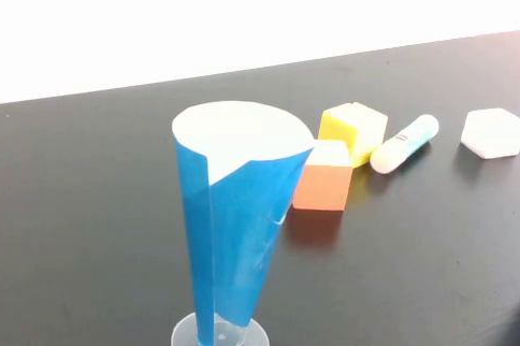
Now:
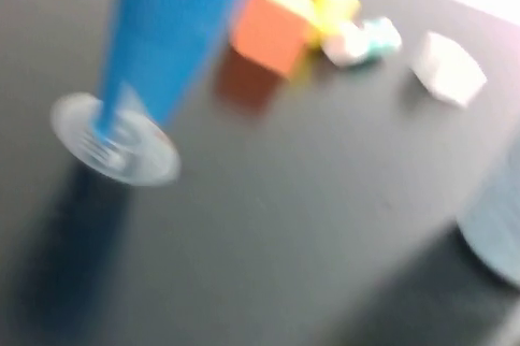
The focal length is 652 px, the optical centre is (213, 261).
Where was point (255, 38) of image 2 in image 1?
[306, 194]
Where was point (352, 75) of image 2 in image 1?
[405, 176]
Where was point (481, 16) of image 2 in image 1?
out of view
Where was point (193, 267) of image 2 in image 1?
out of view
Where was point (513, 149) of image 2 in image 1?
out of view
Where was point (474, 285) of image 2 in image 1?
out of view
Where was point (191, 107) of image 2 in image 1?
[271, 283]
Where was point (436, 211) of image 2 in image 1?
[519, 285]
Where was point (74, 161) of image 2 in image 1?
out of view
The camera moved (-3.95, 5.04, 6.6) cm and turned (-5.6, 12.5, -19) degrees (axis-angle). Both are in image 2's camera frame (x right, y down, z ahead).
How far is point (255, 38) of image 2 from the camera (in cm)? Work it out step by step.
Match in image 1: (306, 194)
Lens distortion: small
With the camera's turn undone = (306, 194) rotated by (5.6, -12.5, 19) degrees = (193, 142)
Disparity in y = 142 − 38 = 104 px
Pixels from centre = 142 − 261 = -119 px
Depth = (focal length × move down − pixels from centre × move ahead) ÷ disparity = (652 × 5.04 − (-119) × 6.6) ÷ 104 = (3286.08 − (-785.4)) ÷ 104 = 4071.48 ÷ 104 = 39.1 cm
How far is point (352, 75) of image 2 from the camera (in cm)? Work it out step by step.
Match in image 1: (405, 176)
Lens distortion: small
With the camera's turn undone = (405, 176) rotated by (5.6, -12.5, 19) degrees = (288, 159)
Disparity in y = 159 − 75 = 84 px
Pixels from centre = 159 − 261 = -102 px
Depth = (focal length × move down − pixels from centre × move ahead) ÷ disparity = (652 × 5.04 − (-102) × 6.6) ÷ 84 = (3286.08 − (-673.2)) ÷ 84 = 3959.28 ÷ 84 = 47.1 cm
